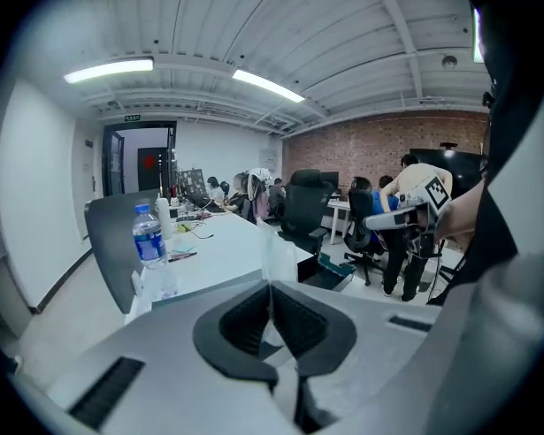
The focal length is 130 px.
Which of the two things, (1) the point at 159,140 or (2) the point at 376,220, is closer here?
(2) the point at 376,220

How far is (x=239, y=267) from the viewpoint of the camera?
41.8cm

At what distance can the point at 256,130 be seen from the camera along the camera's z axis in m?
3.552

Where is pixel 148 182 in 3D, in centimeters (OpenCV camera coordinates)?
(-283.9, -81.1, 236.0)

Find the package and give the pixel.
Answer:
[276, 256]

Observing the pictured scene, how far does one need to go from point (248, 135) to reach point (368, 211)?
11.891 ft

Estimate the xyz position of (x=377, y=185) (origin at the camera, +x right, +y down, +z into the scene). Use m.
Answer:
(2.031, -0.626, 2.165)

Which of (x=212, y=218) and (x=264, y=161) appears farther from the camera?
(x=264, y=161)

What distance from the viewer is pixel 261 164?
389.9 centimetres

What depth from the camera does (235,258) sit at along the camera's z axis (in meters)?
0.470

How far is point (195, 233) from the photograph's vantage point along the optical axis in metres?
0.668

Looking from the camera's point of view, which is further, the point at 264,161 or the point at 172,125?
the point at 264,161

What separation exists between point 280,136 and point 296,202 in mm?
3534

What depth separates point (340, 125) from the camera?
2536 millimetres

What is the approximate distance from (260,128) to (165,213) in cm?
367.9

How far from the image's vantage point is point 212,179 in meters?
2.432

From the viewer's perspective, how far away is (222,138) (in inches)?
121.11

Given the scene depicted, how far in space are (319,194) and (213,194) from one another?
2.012 meters
